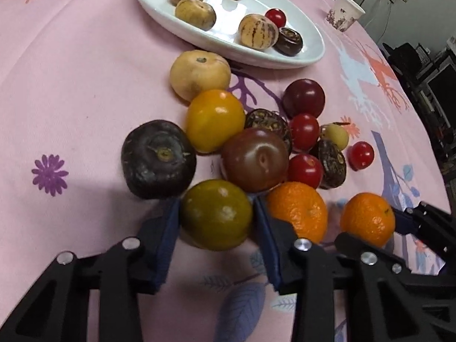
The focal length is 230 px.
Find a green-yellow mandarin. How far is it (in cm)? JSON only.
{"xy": [216, 213], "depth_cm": 10.6}
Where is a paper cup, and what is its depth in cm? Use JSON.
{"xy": [345, 10], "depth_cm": 35.5}
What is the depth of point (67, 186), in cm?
11.2
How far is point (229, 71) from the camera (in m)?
0.165
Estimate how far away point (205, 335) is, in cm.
9.5
